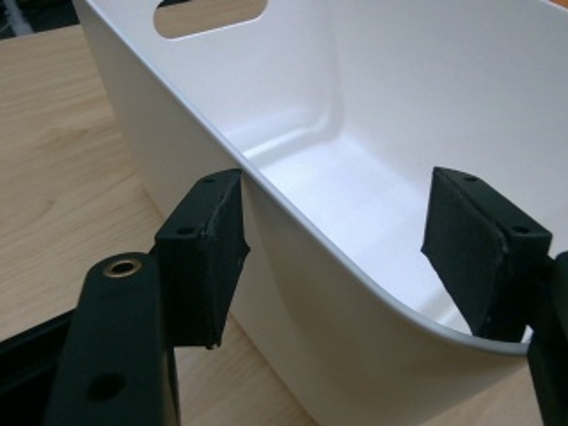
[request] please estimate depth for pixel 370,205
No need to be exact.
[reply] 277mm.
[request] please estimate depth for pixel 181,114
No need to be exact.
[reply] 137mm.
[request] please estimate depth for pixel 416,25
No need to be exact.
[reply] 262mm.
[request] please estimate depth for pixel 73,181
No need to be exact.
[reply] 289mm.
